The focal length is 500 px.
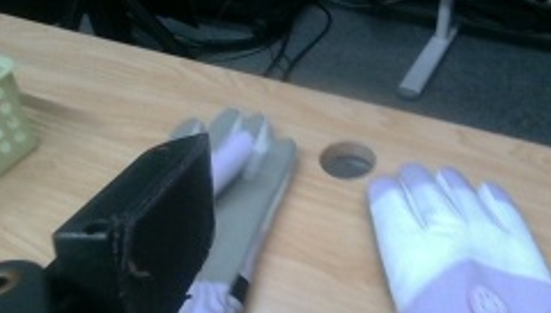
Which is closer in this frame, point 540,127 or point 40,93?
point 40,93

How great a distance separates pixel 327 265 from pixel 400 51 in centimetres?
145.3

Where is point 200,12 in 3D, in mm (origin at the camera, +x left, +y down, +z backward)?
(255, -507, -1800)

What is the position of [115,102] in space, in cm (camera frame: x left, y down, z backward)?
(15.8, -5.5, -53.0)

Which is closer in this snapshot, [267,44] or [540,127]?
[540,127]

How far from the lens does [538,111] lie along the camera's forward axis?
139.0cm

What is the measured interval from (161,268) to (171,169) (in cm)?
1.5

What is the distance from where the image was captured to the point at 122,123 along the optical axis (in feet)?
1.65

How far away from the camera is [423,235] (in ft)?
1.06

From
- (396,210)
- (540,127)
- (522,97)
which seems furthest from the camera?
(522,97)

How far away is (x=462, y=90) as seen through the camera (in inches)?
58.68

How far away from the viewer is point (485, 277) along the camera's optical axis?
0.30 metres

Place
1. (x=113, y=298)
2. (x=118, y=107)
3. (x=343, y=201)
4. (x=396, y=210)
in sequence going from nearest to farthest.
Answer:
(x=113, y=298) → (x=396, y=210) → (x=343, y=201) → (x=118, y=107)

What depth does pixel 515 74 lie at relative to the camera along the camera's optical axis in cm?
153.3

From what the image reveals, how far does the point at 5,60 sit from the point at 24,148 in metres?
0.08

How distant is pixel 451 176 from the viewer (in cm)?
37.5

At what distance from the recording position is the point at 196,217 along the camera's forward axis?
0.09m

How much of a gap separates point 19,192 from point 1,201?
1.4 cm

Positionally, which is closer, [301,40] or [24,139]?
[24,139]

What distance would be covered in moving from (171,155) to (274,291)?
0.914 ft

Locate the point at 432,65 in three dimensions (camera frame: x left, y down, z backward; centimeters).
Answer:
(-50.7, -29.2, -154.6)

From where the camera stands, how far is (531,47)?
165.0 cm

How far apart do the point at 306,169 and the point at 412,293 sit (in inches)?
6.41
